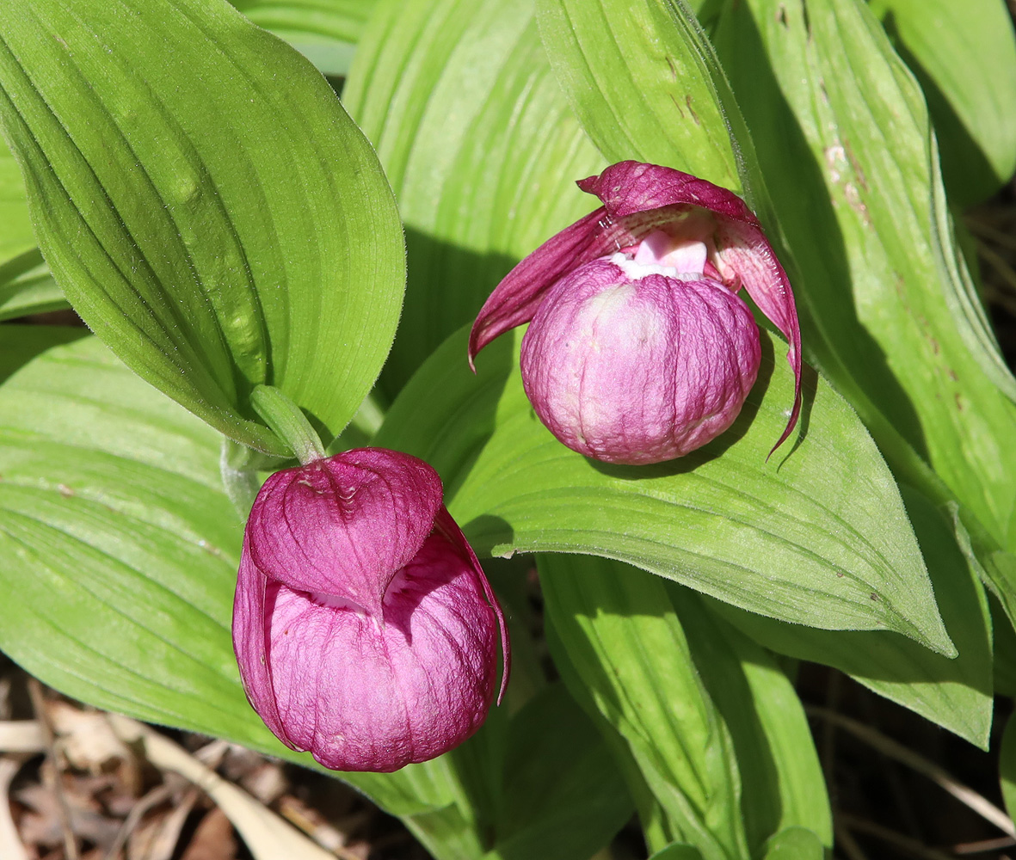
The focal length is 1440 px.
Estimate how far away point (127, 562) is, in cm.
31.4
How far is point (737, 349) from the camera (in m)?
0.250
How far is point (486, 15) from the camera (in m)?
0.349
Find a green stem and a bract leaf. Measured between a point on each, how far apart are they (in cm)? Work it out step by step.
Green stem: at (287, 422), depth ≈ 27.1 cm
Bract leaf: at (680, 504), depth ≈ 26.5 cm
Gap in the image plane ≈ 7.5 cm
Depth gap = 27.1 - 26.5 = 0.6 cm
Total distance = √(gap in the image plane² + depth gap²) = √(7.5² + 0.6²) = 7.5 cm
